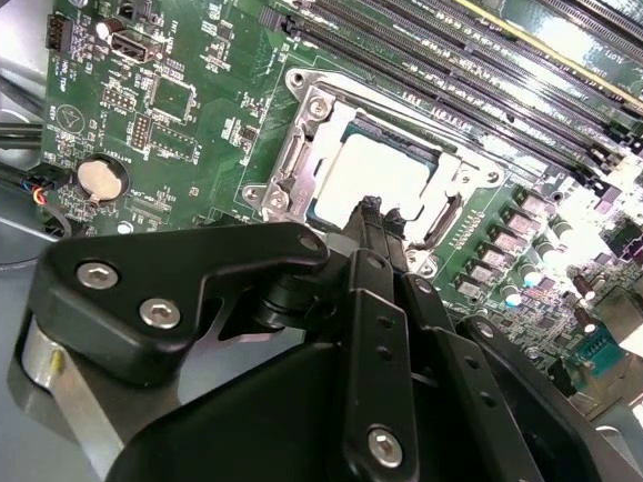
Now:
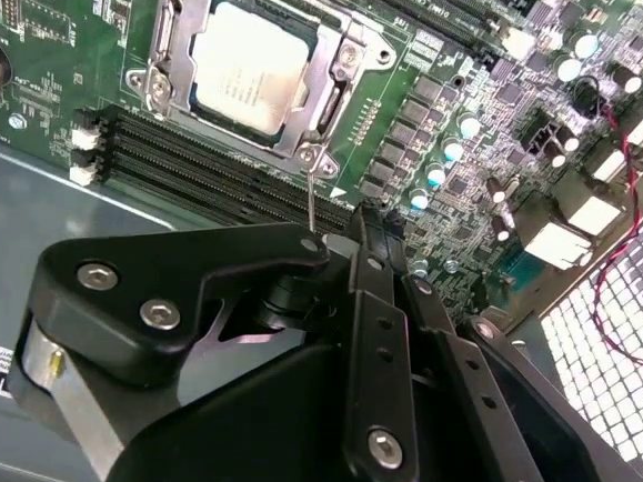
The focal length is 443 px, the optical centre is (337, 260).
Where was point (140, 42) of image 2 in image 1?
[262, 162]
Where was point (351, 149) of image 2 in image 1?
[451, 252]
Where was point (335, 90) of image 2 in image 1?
[447, 205]
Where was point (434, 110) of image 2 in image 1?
[533, 220]
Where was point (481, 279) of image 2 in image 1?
[560, 363]
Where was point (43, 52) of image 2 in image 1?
[164, 169]
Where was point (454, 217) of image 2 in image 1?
[540, 309]
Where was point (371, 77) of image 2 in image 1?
[479, 193]
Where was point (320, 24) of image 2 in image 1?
[442, 152]
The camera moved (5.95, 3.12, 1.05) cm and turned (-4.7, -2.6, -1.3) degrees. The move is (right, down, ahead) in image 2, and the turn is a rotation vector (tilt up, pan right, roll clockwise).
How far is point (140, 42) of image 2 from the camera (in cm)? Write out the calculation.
In image 1: (262, 162)
Lens distortion: small
Without the rotation = (262, 162) rotated by (4.7, 2.6, 1.3) degrees = (284, 122)
Shift in x = 284 - 140 = 144 px
Pixels from centre = 284 - 337 = -53 px
Depth = (focal length * move right - pixels from centre * move ahead) / shift = (443 * 5.95 - (-53) * 1.05) / 144 = (2635.85 - (-55.65)) / 144 = 2691.5 / 144 = 18.7 cm
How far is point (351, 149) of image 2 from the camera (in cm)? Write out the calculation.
In image 1: (451, 252)
Lens distortion: small
Without the rotation = (451, 252) rotated by (4.7, 2.6, 1.3) degrees = (474, 218)
Shift in x = 474 - 351 = 123 px
Pixels from centre = 474 - 337 = 137 px
Depth = (focal length * move right - pixels from centre * move ahead) / shift = (443 * 5.95 - 137 * 1.05) / 123 = (2635.85 - 143.85) / 123 = 2492 / 123 = 20.3 cm
